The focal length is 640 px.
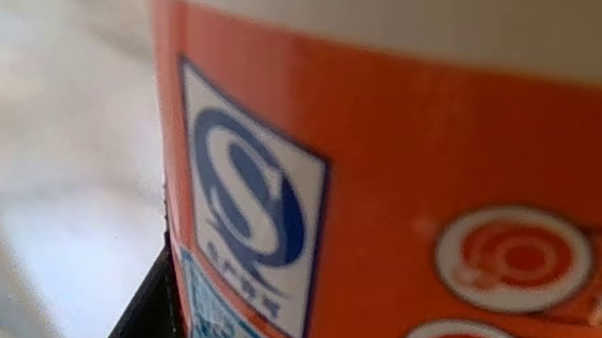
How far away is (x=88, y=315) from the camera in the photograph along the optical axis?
17.61 inches

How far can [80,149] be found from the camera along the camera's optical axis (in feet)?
1.327

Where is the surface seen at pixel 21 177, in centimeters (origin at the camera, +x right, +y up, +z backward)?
(-17.2, -0.6, -39.1)

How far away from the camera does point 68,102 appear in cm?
38.9

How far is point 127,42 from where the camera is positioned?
0.398 m

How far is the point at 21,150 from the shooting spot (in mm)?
385

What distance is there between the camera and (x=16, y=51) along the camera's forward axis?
0.366 metres

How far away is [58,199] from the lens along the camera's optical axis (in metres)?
0.409

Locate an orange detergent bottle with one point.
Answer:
(508, 210)

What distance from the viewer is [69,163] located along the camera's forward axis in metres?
0.405

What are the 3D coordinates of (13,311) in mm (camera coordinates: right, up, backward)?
(-193, -95, -416)
